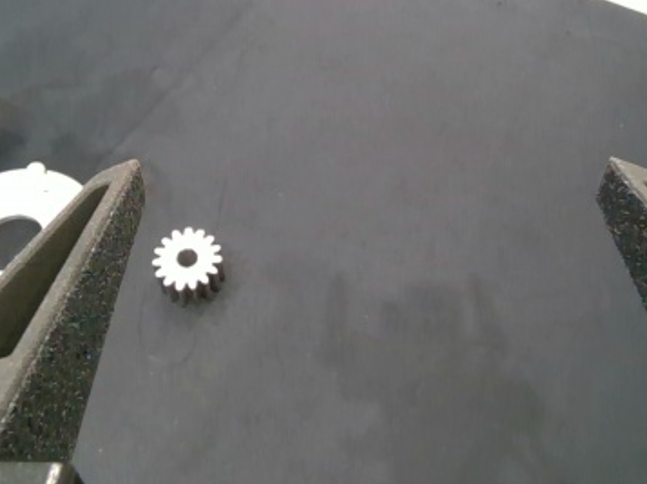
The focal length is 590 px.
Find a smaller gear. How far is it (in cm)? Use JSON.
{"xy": [191, 274], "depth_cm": 43.3}
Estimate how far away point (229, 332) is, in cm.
43.9
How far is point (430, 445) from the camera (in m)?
0.40
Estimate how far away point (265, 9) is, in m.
0.63
